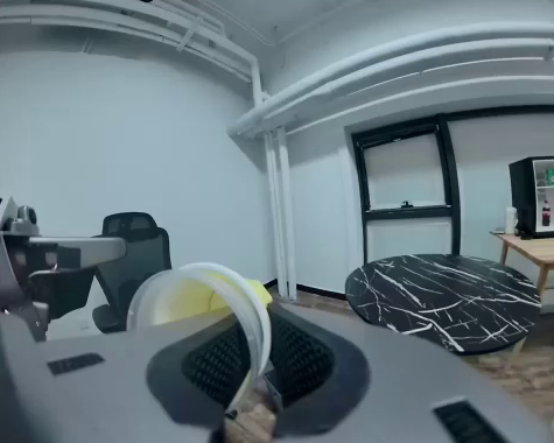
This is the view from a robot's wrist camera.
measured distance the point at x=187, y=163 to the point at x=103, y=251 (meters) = 1.6
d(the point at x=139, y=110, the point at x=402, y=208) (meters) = 2.6
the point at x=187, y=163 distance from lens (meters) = 1.5
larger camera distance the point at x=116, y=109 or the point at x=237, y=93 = point at x=237, y=93
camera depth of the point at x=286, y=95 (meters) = 1.3
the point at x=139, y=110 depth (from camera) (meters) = 1.1
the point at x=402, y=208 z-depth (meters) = 1.6
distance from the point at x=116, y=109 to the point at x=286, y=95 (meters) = 1.4
